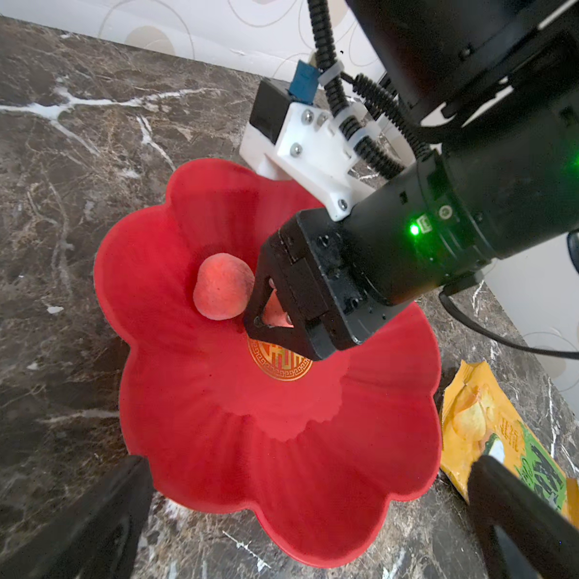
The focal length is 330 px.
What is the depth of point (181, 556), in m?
0.166
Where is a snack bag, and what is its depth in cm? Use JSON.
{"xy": [502, 431], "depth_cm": 33.8}
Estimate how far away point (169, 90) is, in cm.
32.3
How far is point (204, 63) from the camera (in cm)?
37.7
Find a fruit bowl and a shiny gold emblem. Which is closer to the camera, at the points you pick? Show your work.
Fruit bowl: pixel (200, 411), depth ≈ 18.8 cm
Shiny gold emblem: pixel (281, 362), depth ≈ 24.8 cm
Comparison: 18.8 < 24.8
Answer: fruit bowl
